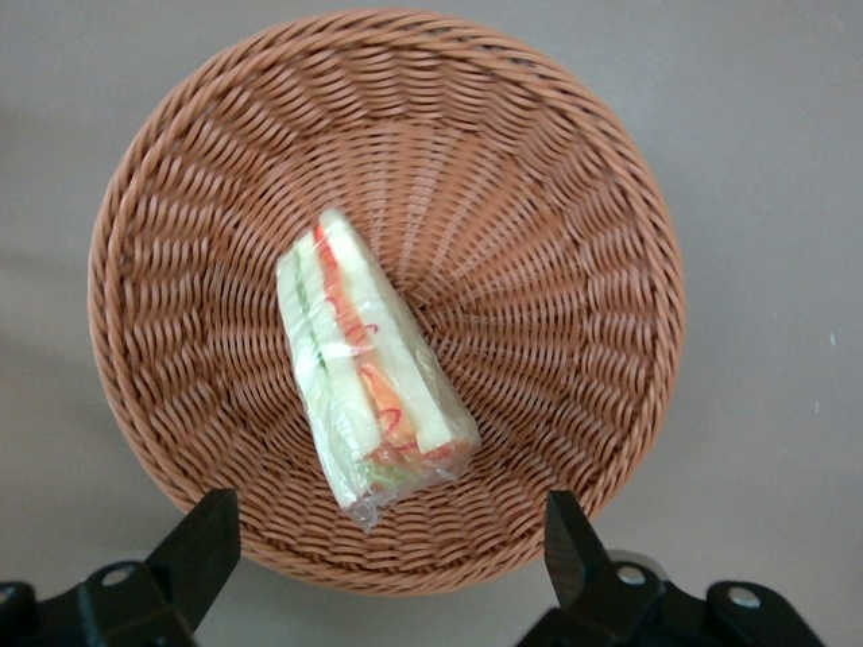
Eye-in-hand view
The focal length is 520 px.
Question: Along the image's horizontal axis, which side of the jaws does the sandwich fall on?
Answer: Left.

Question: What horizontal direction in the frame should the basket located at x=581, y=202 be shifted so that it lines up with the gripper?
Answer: Left.

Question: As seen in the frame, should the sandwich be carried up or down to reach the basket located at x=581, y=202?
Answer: Up.

